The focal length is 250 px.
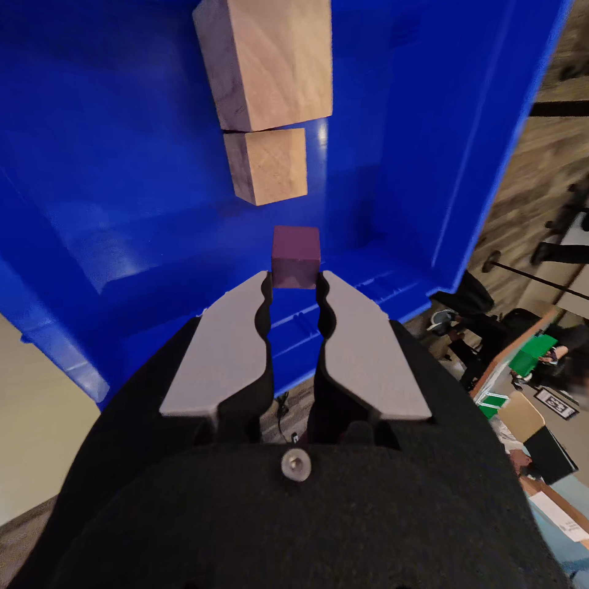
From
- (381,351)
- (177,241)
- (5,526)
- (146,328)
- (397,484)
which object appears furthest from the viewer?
(5,526)

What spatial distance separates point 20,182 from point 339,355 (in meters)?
0.179

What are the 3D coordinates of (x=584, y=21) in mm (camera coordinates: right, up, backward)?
(1649, 1553, -1403)

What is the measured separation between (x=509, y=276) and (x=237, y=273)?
4.009m

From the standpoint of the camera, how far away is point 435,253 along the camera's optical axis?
230 mm

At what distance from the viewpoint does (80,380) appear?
14.4 centimetres

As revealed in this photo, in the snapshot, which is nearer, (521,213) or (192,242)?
(192,242)

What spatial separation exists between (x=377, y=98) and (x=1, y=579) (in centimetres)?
248.6

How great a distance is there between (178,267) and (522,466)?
165.60 inches

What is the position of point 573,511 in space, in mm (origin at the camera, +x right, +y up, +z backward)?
(2981, -2322, -2640)

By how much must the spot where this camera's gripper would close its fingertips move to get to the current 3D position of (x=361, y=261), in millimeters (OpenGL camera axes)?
(71, 26, -124)

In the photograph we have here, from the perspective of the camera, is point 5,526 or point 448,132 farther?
point 5,526

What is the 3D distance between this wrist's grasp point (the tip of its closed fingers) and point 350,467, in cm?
10.5

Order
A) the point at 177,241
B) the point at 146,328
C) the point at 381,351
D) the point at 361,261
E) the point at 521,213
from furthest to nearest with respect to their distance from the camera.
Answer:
the point at 521,213
the point at 361,261
the point at 146,328
the point at 177,241
the point at 381,351

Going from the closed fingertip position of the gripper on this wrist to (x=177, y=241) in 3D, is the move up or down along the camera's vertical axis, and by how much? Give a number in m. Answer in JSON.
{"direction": "up", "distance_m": 0.028}

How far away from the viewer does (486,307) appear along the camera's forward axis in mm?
1809

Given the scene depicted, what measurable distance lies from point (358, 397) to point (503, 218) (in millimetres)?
2880

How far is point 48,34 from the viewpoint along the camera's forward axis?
0.110m

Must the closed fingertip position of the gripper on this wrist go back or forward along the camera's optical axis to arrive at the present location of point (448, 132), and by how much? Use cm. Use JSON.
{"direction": "forward", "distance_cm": 4.2}

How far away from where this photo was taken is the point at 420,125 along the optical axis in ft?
0.652

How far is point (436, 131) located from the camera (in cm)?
19.0

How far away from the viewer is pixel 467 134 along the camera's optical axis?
17.6 centimetres

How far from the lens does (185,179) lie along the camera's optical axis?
164 mm

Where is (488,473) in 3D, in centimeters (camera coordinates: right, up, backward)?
(4.1, -3.8, -5.2)

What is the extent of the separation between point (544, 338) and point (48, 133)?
2.452m

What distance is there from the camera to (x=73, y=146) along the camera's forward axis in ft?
0.427

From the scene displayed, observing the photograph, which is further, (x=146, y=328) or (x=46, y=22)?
(x=146, y=328)
